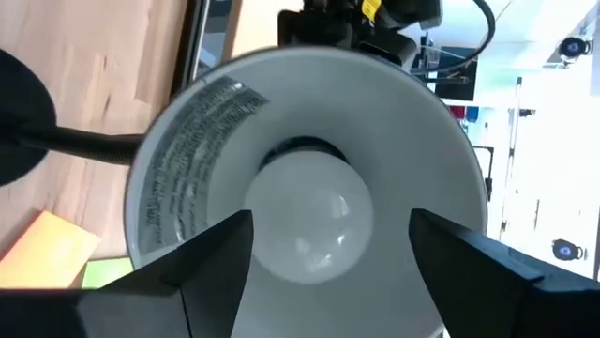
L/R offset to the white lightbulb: left: 0.6 centimetres
